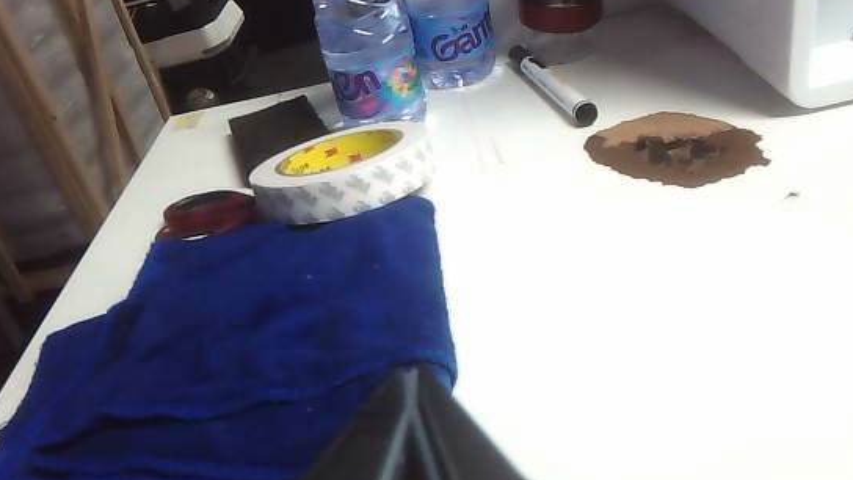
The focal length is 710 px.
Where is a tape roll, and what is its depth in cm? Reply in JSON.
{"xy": [341, 168], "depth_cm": 42.2}
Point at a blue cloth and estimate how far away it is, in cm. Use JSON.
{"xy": [225, 370], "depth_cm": 33.0}
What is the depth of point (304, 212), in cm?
42.4
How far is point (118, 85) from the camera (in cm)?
216.5
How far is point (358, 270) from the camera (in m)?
0.370
